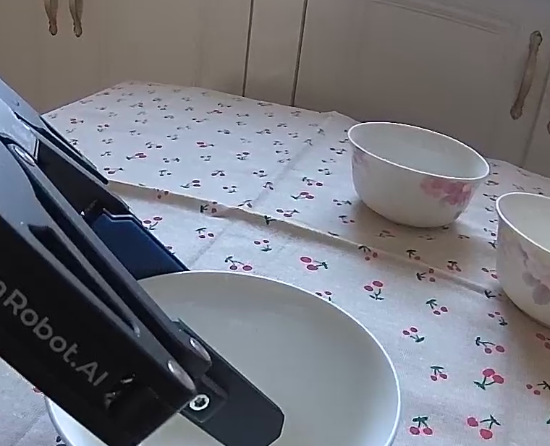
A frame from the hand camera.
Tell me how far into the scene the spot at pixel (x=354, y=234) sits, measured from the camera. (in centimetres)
About 36.9 cm
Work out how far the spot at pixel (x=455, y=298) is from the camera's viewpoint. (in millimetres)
About 311 mm
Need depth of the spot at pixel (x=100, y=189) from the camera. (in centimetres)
About 18.7 cm
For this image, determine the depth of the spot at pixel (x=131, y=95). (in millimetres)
About 614 mm
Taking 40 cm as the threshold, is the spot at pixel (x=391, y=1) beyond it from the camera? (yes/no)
Yes
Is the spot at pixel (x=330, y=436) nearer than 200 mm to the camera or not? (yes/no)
Yes
